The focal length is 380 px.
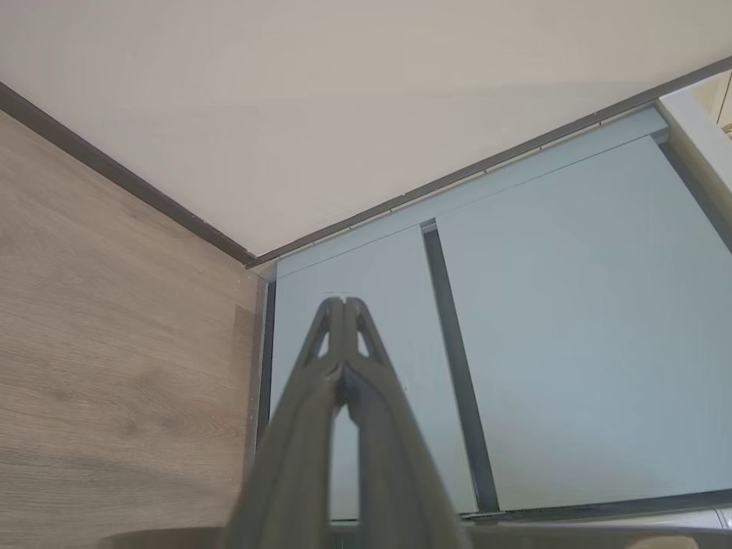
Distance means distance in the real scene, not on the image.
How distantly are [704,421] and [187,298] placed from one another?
86.5cm

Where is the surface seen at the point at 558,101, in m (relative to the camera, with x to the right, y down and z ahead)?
(0.335, -0.301, 0.645)

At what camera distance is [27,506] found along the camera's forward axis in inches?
17.81

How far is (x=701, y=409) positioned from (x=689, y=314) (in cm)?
11.6

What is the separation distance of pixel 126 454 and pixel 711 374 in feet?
2.70

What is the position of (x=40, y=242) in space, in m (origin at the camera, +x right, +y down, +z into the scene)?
(-0.516, -0.050, 0.562)

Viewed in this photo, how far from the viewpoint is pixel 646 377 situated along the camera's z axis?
47.0 centimetres

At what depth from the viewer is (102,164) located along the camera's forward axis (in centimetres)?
68.7

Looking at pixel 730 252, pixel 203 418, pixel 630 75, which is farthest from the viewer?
pixel 203 418

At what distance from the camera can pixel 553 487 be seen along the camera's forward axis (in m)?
0.47

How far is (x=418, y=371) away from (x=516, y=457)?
186 mm

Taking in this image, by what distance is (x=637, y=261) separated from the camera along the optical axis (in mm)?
529

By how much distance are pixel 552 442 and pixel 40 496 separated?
26.57 inches

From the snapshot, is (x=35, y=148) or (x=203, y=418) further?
(x=203, y=418)

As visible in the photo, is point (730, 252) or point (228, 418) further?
point (228, 418)

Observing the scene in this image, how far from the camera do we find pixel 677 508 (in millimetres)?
402

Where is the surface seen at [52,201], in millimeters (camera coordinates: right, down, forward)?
(-527, -122, 597)

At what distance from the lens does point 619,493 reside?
0.43 meters

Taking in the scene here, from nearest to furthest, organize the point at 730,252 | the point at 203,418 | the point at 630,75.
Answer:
the point at 730,252, the point at 630,75, the point at 203,418

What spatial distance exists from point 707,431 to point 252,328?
34.07 inches

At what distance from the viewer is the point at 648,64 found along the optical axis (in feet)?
1.88

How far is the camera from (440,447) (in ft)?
1.83

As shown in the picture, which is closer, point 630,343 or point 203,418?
point 630,343
